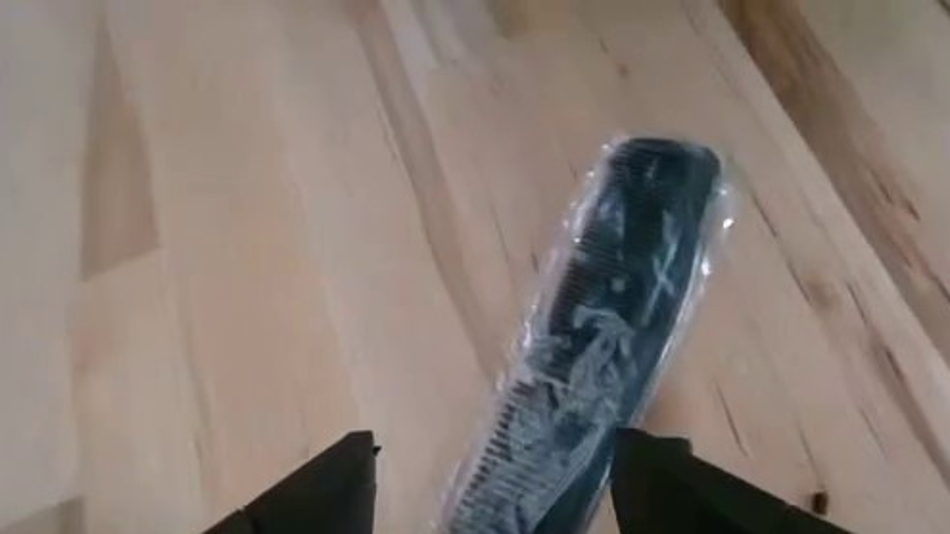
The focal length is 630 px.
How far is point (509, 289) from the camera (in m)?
0.17
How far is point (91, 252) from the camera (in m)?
0.21
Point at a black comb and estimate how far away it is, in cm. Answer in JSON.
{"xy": [578, 388], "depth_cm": 14.4}
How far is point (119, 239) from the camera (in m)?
0.21
